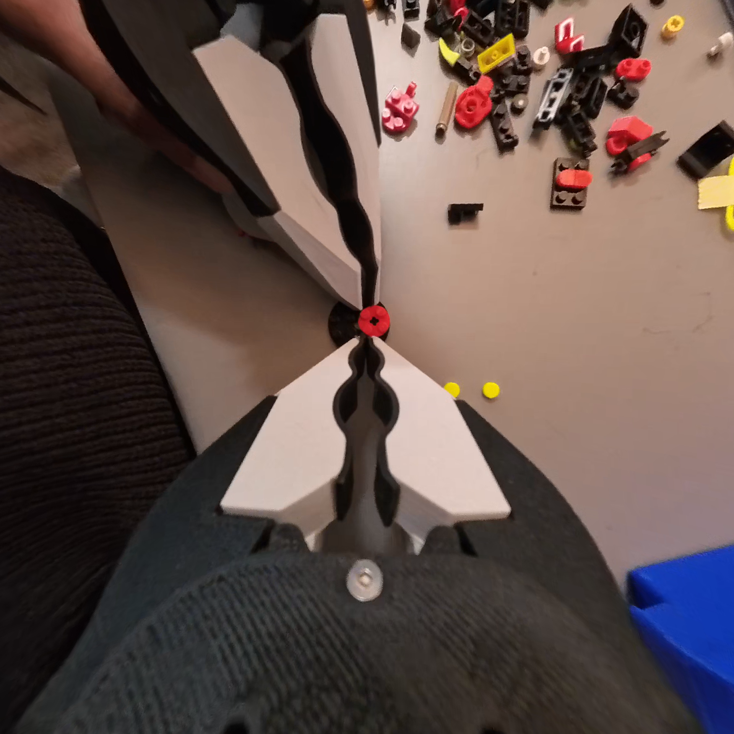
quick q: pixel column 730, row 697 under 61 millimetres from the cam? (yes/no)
No
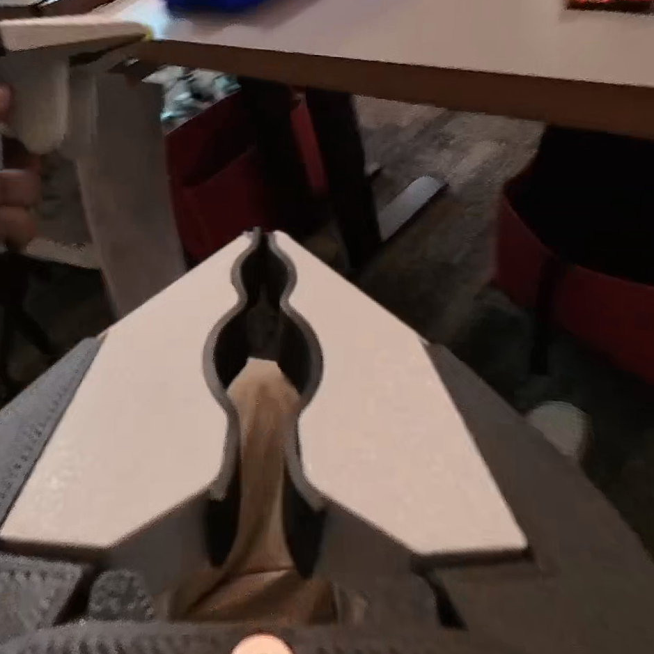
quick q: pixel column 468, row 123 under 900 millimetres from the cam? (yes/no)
No
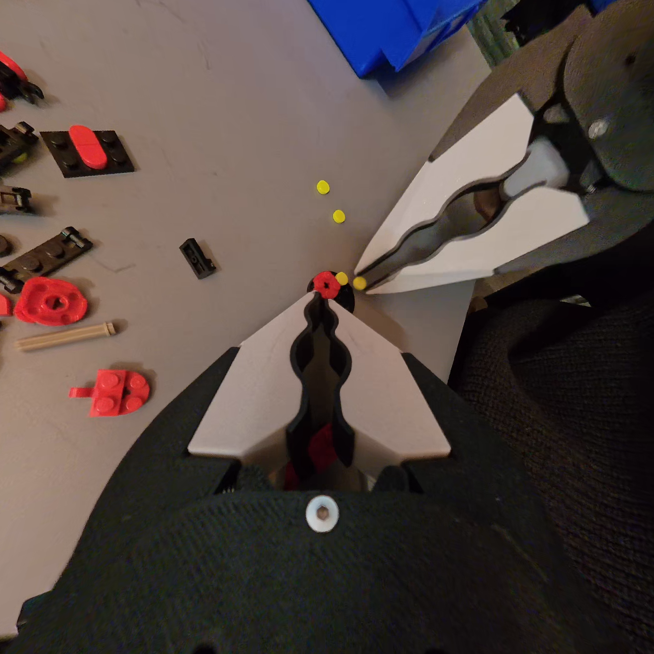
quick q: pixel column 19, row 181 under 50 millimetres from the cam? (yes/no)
No
